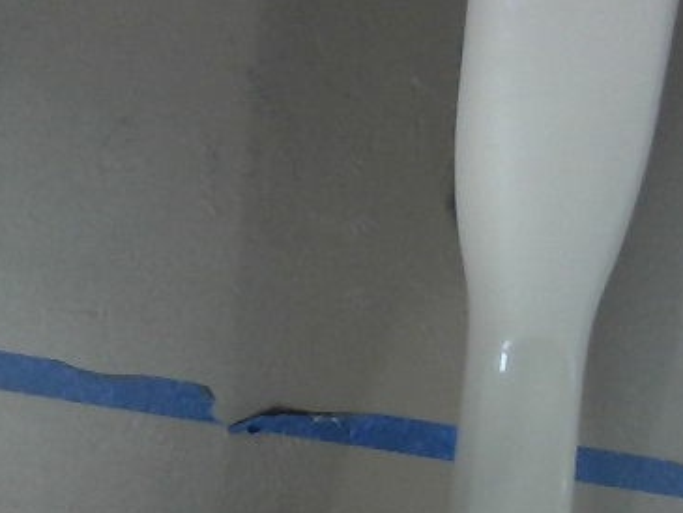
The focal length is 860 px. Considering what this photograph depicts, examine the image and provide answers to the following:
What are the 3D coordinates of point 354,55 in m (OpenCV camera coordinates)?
(0.003, -0.047, 0.208)

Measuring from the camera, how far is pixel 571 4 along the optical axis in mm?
154

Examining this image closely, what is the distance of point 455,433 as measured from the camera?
222mm

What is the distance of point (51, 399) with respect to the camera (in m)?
0.225

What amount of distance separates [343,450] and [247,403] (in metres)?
0.027

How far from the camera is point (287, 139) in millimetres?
212

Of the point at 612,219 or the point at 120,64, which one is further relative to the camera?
the point at 120,64

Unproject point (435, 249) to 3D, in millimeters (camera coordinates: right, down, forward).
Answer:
(23, -2, 215)

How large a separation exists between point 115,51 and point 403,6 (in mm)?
67

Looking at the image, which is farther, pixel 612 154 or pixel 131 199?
pixel 131 199

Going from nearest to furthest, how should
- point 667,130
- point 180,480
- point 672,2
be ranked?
point 672,2 → point 667,130 → point 180,480

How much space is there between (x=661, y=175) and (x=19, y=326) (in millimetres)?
162

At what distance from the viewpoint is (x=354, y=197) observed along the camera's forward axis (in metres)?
0.214

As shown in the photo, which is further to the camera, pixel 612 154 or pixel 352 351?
pixel 352 351

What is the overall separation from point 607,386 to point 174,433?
0.112 metres

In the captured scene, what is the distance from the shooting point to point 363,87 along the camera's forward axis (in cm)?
21.0

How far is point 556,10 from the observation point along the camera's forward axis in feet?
0.508

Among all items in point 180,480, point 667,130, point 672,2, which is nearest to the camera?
point 672,2

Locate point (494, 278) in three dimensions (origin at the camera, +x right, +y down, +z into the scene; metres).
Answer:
(0.031, 0.004, 0.174)

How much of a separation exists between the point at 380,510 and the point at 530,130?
0.116 meters

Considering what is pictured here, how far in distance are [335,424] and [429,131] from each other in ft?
0.256

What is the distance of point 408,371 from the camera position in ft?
0.723

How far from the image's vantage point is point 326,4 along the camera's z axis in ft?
0.679
